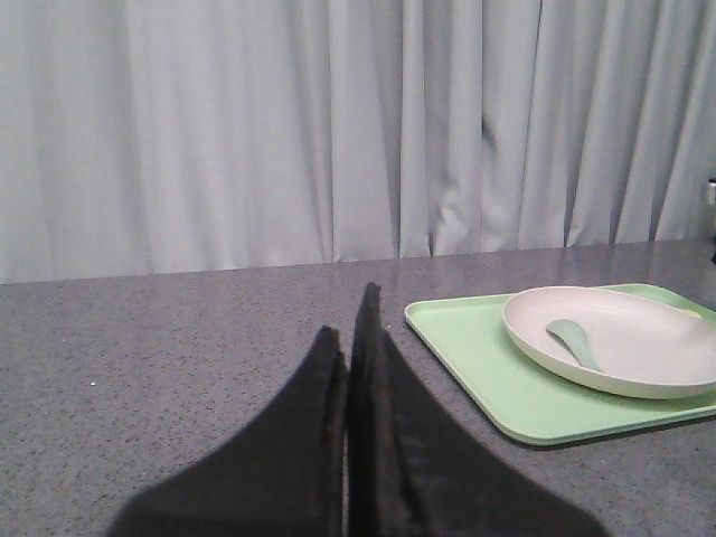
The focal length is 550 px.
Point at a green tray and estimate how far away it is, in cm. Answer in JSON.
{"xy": [540, 408], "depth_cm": 48.2}
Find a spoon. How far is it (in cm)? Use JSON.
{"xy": [567, 330], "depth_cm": 59.1}
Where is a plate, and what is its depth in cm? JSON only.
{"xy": [655, 349], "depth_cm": 58.6}
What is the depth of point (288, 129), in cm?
76.5
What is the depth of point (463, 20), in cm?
78.9
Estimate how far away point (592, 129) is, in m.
0.900
